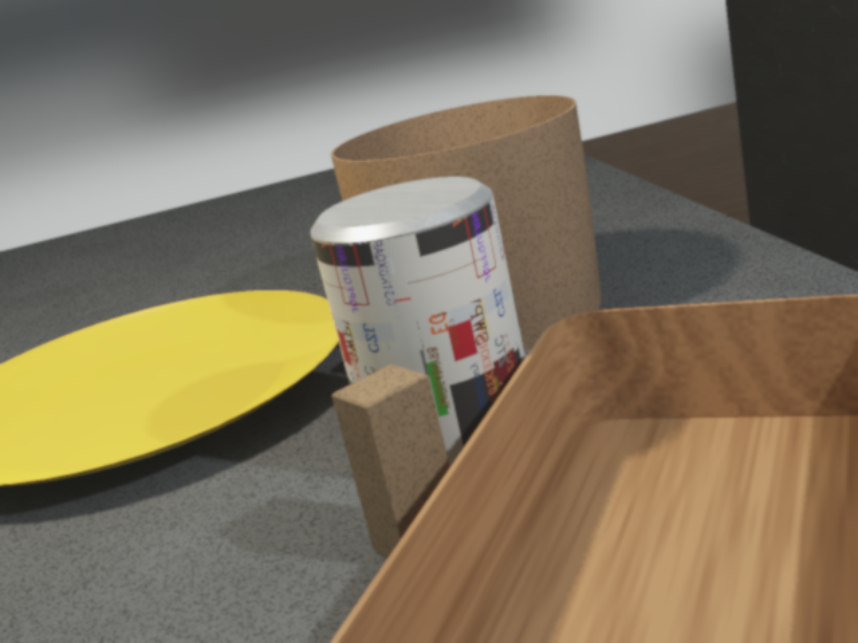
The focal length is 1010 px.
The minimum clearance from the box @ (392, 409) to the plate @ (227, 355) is 12 cm.
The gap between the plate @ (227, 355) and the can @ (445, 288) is 5 cm.
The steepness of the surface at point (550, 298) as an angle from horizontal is 87°.
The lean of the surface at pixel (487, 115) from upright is 1°.
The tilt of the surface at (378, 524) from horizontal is 90°.
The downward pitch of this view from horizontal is 19°.
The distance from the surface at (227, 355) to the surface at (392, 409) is 28 cm.
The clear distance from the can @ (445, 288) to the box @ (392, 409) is 2 cm.
